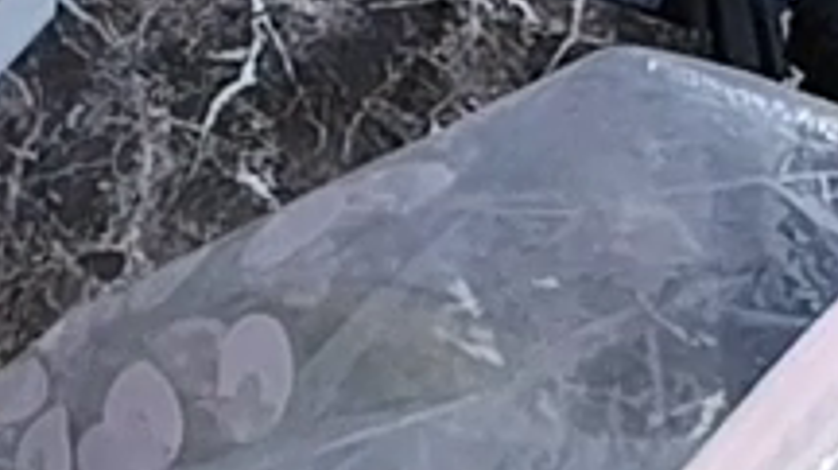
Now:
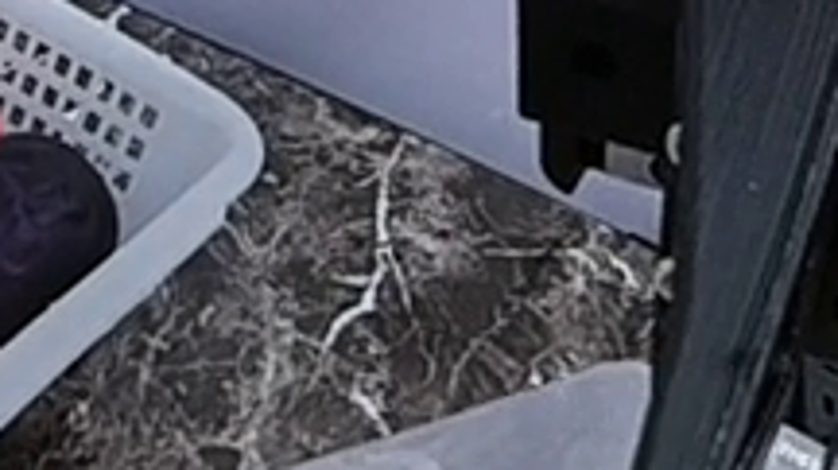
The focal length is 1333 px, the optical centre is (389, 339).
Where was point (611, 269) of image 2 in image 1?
[508, 7]
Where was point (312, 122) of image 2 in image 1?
out of view
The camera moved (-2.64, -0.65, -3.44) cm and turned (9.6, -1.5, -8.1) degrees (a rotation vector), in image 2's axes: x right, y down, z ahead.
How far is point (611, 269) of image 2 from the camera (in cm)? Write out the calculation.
Match in image 1: (508, 7)
Lens distortion: small
With the camera's turn undone = (508, 7) rotated by (-9.6, 1.5, 8.1) degrees = (569, 257)
Parallax in x = 569 - 611 = -42 px
Pixels from centre = 569 - 389 = 180 px
Depth = (focal length * move right - pixels from centre * move ahead) / parallax = (1333 * (-2.64) - 180 * (-3.44)) / (-42) = (-3519.12 - (-619.2)) / (-42) = -2899.92 / (-42) = 69.0 cm
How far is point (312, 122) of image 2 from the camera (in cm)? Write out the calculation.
Match in image 1: out of view, so can't triangulate
Estimated depth ~ 70.4 cm
